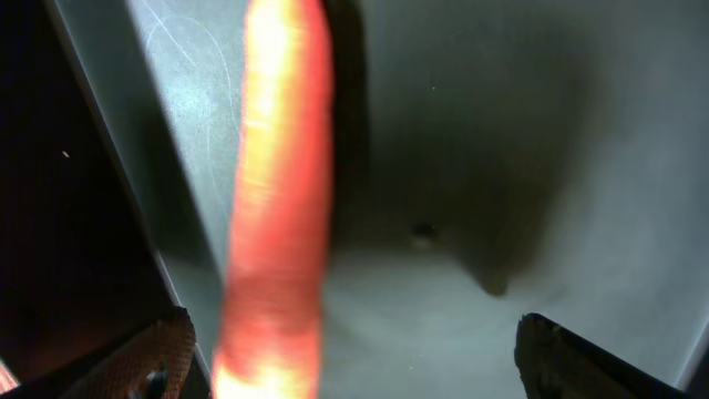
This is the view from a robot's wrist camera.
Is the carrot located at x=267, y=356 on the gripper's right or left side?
Left for the carrot.

